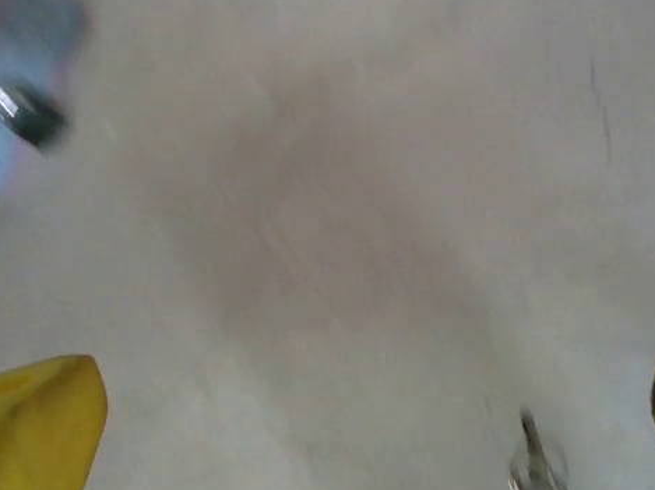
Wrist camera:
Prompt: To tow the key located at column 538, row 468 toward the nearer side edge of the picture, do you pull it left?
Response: no

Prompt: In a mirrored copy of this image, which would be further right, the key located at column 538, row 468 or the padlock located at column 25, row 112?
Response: the padlock

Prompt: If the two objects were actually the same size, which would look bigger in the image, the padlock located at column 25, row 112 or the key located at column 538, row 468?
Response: the key

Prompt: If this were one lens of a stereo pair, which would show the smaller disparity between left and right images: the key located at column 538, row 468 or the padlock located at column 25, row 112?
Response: the padlock

